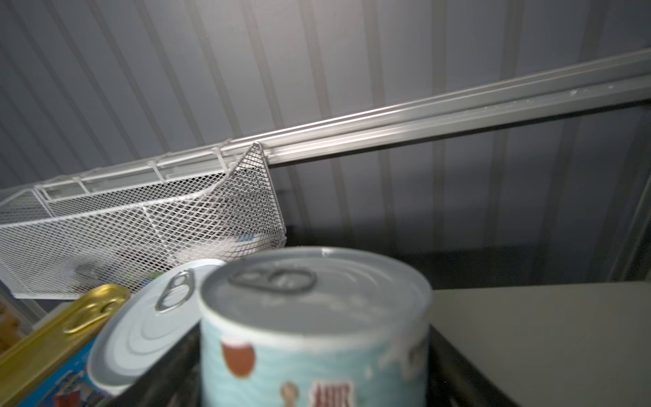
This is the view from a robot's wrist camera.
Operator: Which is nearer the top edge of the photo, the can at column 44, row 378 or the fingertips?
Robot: The fingertips are closer to the top edge than the can at column 44, row 378.
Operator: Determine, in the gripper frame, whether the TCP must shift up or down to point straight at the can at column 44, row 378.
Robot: Shift down.
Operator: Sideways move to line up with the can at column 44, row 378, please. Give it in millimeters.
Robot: Should be 153mm to the left.
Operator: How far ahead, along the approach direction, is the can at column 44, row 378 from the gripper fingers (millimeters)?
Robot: Around 13mm forward.
